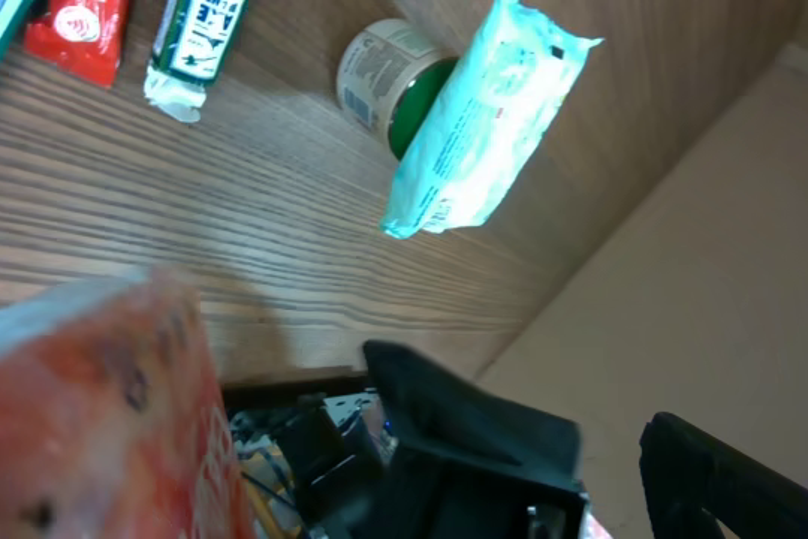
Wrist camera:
If this photo were flipped vertically, top to bottom, would the packet at (519, 66) be on the right or left side of the red stick pack at (74, 36)?
Answer:
Right
To narrow the gap between the packet at (519, 66) and the red stick pack at (74, 36) by nudging only the red stick pack at (74, 36), which side of the red stick pack at (74, 36) do you touch, right or left, in the camera's view?
Answer:
Left
